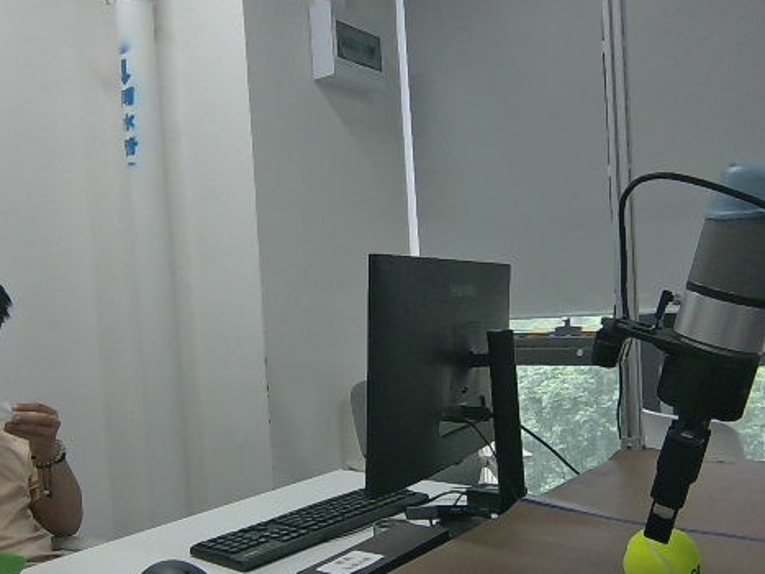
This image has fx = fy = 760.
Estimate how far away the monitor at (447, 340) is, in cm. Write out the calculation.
Physical size ≈ 31.3 cm
Edges: (445, 468), (449, 260)
Apparent size = sqrt((449 - 445)^2 + (468 - 260)^2) = 208 px
Depth = focal length * physical size / apparent size = 760 * 31.3 / 208 = 114.4 cm
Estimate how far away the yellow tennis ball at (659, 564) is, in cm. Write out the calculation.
Physical size ≈ 6.6 cm
Edges: (623, 564), (700, 564)
Apparent size = 700 - 623 = 77 px
Depth = focal length * physical size / apparent size = 760 * 6.6 / 77 = 65.1 cm
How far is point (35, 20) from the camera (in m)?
2.42
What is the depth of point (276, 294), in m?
2.37
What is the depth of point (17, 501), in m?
1.44
